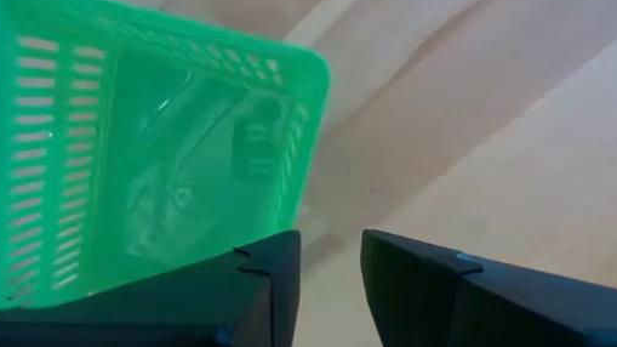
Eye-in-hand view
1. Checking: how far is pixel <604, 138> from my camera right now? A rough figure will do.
I'd say 177 mm.
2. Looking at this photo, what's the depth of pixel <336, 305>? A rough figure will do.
Roughly 201 mm.
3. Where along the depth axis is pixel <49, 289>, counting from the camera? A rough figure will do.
Approximately 182 mm.
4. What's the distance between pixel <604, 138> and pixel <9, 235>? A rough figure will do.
About 257 mm apart.
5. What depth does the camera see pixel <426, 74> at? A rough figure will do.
Roughly 175 mm from the viewpoint.
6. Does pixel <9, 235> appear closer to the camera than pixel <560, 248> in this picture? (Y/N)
Y.
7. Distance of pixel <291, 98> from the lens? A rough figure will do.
Roughly 176 mm.
